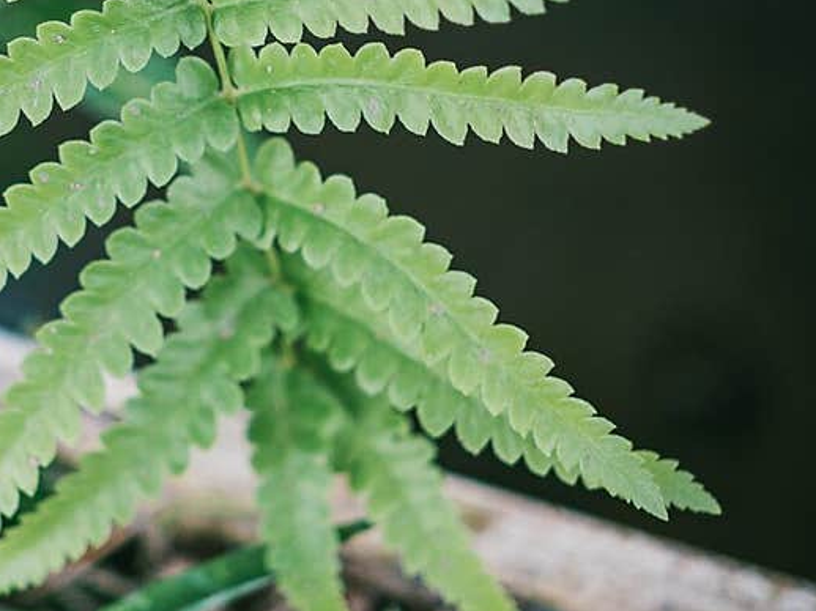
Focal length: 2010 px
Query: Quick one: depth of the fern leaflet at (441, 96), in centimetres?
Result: 24.9cm
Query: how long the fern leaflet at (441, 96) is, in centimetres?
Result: 5.8cm
